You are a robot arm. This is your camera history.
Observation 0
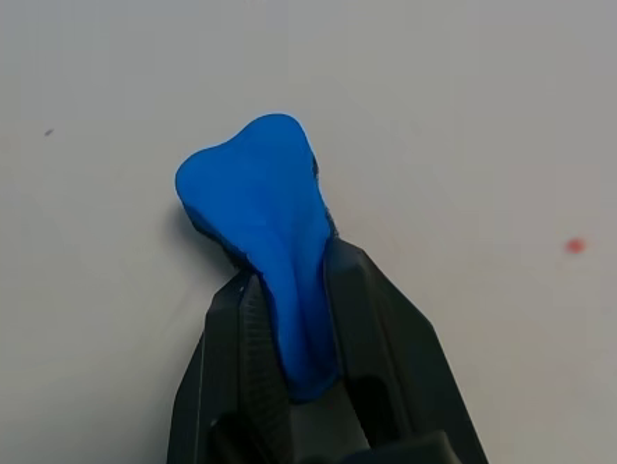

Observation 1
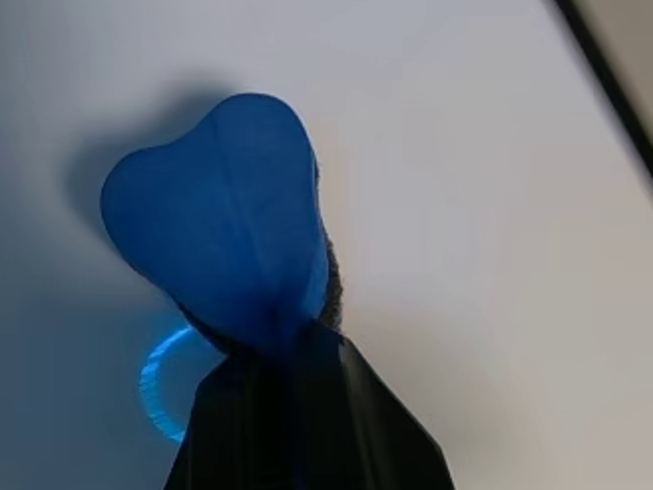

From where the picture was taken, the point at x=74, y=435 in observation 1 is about 0.180m away.
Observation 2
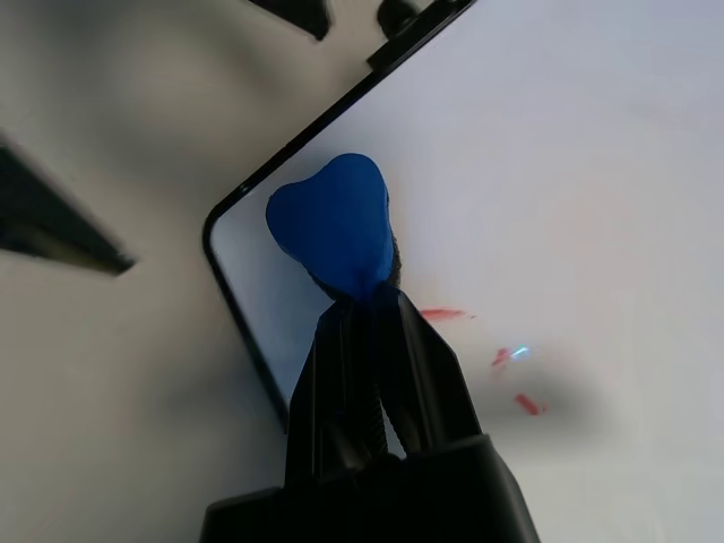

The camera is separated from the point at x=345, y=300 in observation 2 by 0.124m.
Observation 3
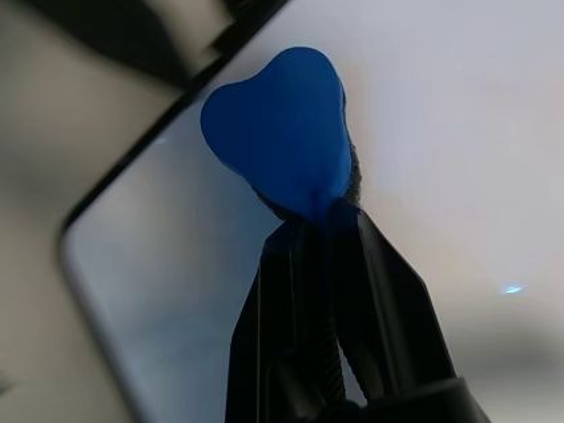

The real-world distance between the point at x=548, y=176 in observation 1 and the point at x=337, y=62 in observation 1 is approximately 0.057m.
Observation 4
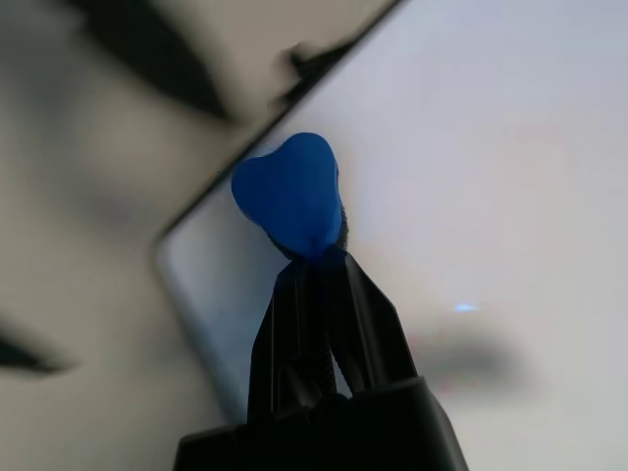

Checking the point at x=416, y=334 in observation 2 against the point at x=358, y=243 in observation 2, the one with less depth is the point at x=416, y=334 in observation 2.
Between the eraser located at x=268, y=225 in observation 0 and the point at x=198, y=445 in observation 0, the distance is 0.057m.
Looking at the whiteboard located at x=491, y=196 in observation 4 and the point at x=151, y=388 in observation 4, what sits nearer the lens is the whiteboard located at x=491, y=196 in observation 4.
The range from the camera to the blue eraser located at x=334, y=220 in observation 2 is 0.128m.
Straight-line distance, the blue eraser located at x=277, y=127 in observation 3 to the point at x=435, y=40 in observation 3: 0.072m.
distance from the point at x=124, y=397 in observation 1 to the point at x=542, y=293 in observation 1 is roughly 0.103m
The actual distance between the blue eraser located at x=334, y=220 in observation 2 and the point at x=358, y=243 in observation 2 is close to 0.010m.
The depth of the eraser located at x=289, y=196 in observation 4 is 0.127m.
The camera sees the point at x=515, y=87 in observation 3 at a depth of 0.159m.
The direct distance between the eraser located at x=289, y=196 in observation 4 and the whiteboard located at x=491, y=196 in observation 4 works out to 0.084m.
